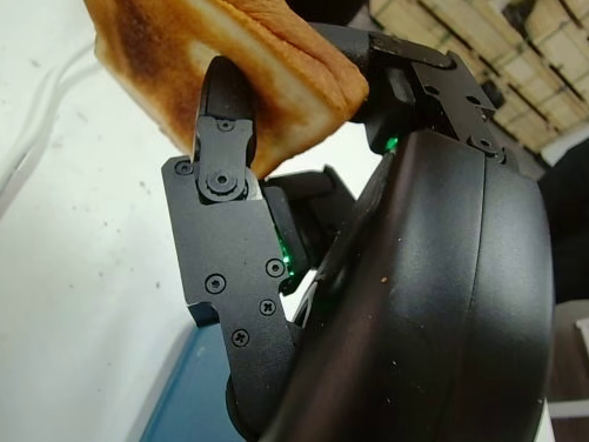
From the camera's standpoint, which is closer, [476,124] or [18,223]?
[476,124]

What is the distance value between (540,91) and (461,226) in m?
3.289

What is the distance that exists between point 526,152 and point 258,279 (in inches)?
141.12

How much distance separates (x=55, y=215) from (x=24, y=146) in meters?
0.050

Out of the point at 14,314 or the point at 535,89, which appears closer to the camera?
the point at 14,314

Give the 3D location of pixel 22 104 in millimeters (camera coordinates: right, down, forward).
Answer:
(-179, -77, 232)

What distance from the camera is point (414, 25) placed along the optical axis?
2.508m

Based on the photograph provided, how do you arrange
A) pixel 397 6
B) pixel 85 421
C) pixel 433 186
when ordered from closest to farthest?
1. pixel 433 186
2. pixel 85 421
3. pixel 397 6

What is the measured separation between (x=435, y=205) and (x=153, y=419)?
204mm

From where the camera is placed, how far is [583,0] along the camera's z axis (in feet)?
7.182

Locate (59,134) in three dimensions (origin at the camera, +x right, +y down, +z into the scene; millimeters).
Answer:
(-158, -58, 238)

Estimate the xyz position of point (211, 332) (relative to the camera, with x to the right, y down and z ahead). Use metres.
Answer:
(-0.055, 0.073, 0.236)

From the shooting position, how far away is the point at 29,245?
0.204m

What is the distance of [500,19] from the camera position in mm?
2358

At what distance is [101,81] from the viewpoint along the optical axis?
0.885ft

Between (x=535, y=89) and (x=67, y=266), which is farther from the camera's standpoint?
(x=535, y=89)

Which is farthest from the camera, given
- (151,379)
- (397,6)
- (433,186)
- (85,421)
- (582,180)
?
(397,6)

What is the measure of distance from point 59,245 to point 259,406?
0.658 feet

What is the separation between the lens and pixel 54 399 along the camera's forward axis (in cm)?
18.2

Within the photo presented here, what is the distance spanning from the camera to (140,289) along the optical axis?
0.227m

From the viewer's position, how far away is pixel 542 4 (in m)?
2.260

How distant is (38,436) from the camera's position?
0.172 m

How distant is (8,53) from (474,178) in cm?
30.6
